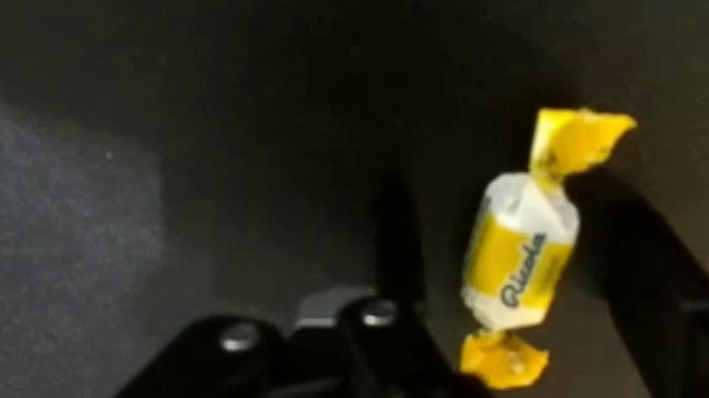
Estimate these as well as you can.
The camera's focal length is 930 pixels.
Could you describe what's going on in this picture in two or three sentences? A single Ricola sweet in a yellow and white twist wrapper lies on a dark surface, toward the right side of the view. Black gripper parts with shiny round metal fasteners reach in from the bottom edge, and another dark part shows at the right. The rest of the surface is empty, with a slightly lighter grey-blue patch at the left.
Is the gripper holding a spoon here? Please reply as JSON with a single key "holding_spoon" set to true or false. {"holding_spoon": false}
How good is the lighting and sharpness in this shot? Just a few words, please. Dim and rather blurry
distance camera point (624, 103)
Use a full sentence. By my estimate, point (624, 103) is 0.162 meters from the camera.
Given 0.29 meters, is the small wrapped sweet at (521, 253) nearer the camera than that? yes
